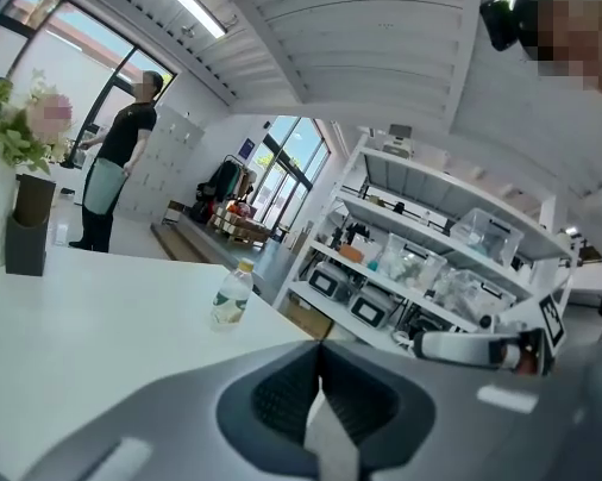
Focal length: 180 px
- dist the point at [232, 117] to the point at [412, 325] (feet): 15.0
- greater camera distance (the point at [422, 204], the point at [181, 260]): point at [181, 260]
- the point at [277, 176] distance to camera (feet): 17.7
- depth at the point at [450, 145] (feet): 4.7
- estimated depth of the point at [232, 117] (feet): 10.9
